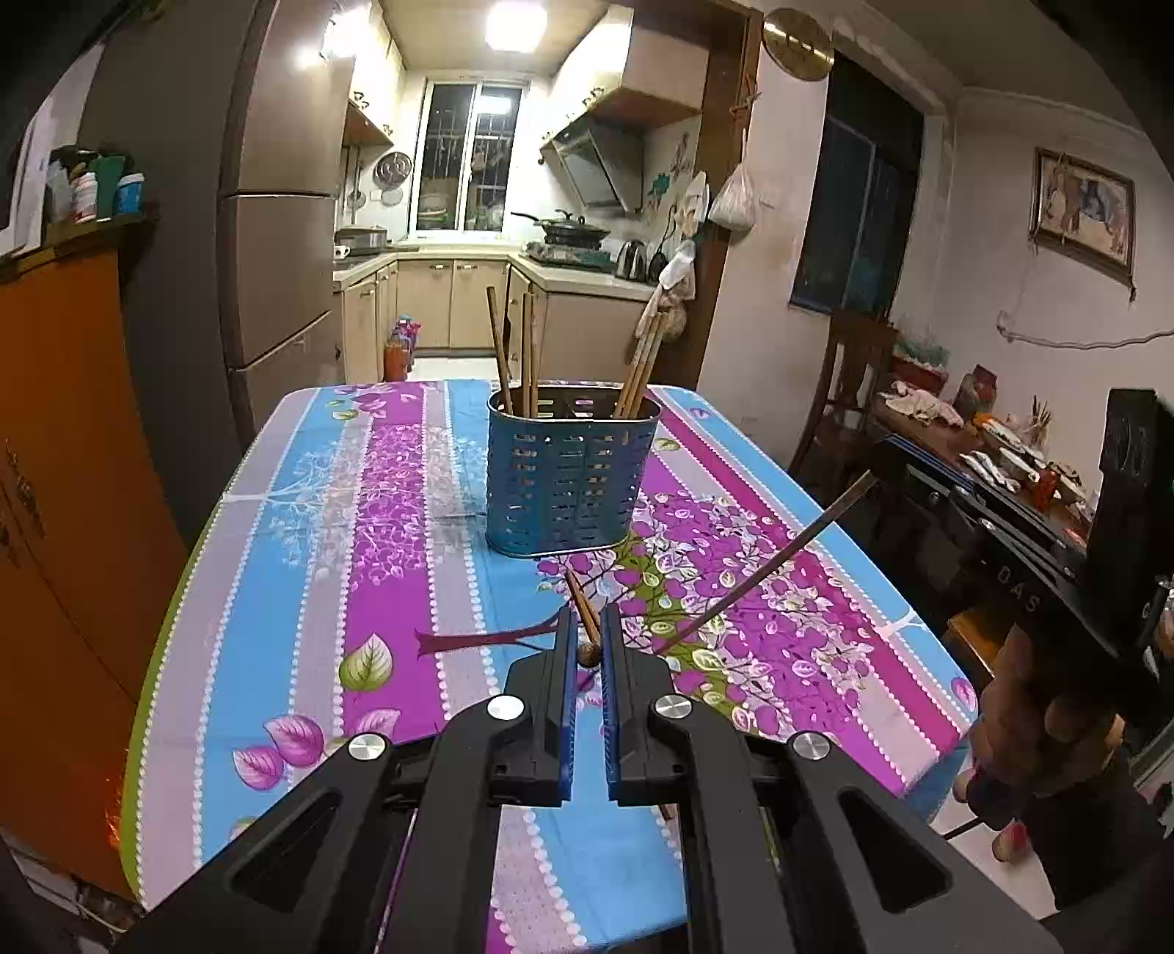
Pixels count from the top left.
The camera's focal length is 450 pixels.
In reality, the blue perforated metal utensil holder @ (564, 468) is 5.4 inches wide.
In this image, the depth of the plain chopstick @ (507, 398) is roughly 15.1 inches.
